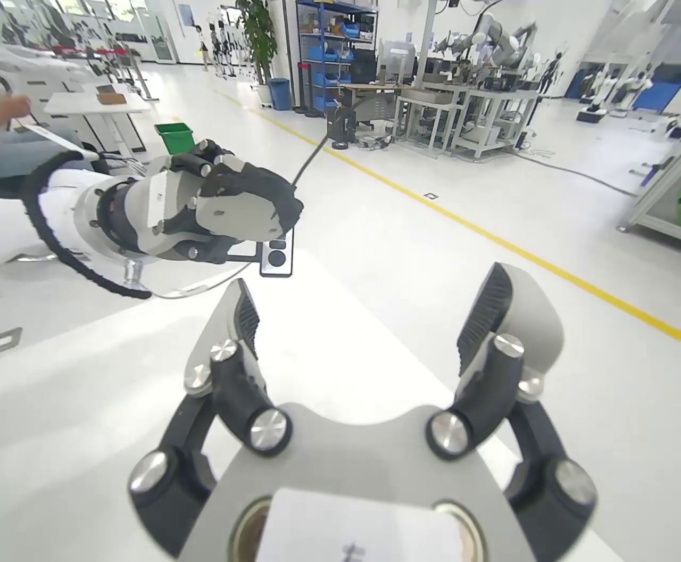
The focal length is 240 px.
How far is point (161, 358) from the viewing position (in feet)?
1.307

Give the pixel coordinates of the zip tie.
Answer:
(312, 158)

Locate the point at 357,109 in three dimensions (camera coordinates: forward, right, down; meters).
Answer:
(3.785, -0.059, -2.461)

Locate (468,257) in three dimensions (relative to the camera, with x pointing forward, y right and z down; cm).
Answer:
(180.3, 82.1, -4.2)

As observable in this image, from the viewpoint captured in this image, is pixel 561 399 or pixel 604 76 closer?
pixel 561 399

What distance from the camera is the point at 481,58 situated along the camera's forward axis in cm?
300.6

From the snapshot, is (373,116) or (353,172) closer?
(353,172)

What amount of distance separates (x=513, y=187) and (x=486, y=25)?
176.4 centimetres

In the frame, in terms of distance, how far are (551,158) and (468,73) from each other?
69.11 inches

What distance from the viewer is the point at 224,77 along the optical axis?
533.0 centimetres

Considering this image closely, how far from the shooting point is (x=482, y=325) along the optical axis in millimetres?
81

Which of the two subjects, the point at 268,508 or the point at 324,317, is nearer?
the point at 268,508

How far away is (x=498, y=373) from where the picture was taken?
6.4 centimetres

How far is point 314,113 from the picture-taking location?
4.743m

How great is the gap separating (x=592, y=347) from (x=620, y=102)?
224.39 inches

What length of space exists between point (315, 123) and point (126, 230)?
5011 mm

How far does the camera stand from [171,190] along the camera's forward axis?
158mm

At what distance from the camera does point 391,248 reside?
5.997ft
